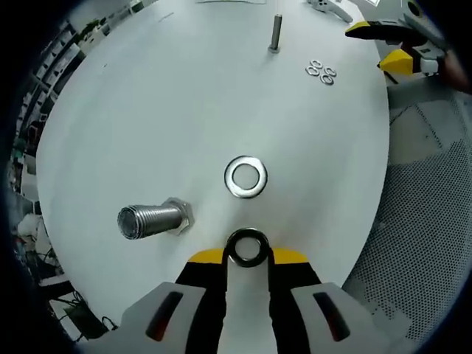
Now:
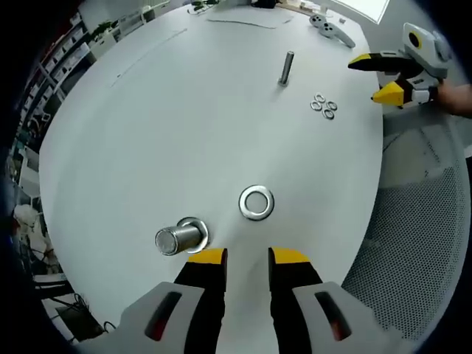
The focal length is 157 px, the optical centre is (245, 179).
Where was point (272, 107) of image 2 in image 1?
[262, 73]
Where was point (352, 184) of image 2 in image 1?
[360, 155]
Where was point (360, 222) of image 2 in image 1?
[370, 200]
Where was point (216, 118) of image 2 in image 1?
[200, 88]
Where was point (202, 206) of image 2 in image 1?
[184, 184]
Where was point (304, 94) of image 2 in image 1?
[298, 59]
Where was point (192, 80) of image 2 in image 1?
[176, 57]
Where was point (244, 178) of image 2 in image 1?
[231, 148]
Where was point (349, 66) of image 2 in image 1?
[346, 34]
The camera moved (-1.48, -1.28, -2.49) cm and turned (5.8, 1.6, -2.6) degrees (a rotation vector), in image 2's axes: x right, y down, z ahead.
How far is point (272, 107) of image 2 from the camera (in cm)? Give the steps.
Match in image 1: (262, 73)
Lens distortion: too large to triangulate
Depth: about 19.1 cm
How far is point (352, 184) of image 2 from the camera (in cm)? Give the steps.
Match in image 1: (360, 155)
Lens distortion: too large to triangulate
Depth: about 16.6 cm
